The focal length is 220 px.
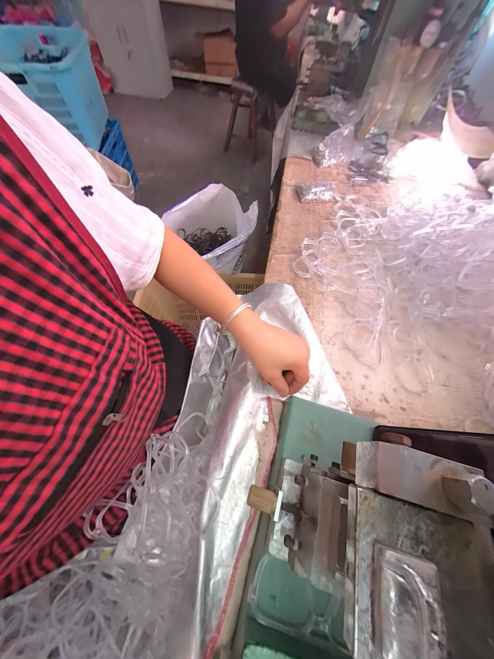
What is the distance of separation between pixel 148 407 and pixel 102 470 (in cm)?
7.5

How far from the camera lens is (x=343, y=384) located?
37.1 centimetres

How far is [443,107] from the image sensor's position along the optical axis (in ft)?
2.179

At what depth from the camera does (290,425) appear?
0.292m

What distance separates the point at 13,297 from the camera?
0.144 m

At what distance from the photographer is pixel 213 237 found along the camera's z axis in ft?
3.698

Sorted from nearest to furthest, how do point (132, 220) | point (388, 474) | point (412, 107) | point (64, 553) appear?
point (388, 474) → point (132, 220) → point (64, 553) → point (412, 107)

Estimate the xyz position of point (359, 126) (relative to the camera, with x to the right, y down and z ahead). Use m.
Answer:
(0.376, -0.678, 0.719)

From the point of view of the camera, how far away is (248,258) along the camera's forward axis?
1.643 meters

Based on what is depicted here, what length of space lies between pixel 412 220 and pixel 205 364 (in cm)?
59.0

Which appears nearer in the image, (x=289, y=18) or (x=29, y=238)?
(x=29, y=238)

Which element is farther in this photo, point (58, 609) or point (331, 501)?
point (58, 609)

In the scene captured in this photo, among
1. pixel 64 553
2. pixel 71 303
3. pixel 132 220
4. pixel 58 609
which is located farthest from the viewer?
pixel 58 609

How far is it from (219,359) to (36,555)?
1.198ft

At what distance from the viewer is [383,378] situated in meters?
0.377

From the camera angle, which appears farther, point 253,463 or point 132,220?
point 253,463

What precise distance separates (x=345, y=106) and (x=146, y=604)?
130.3 centimetres

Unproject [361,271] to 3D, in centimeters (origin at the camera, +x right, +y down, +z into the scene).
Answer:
(24.7, -12.4, 46.4)

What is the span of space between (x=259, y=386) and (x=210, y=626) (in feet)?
0.866

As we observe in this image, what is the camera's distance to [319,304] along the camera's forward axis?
449 mm

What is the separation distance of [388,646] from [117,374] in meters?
0.252

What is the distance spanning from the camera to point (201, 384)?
1.348 feet

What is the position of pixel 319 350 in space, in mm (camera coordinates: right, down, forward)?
(124, 36, 368)
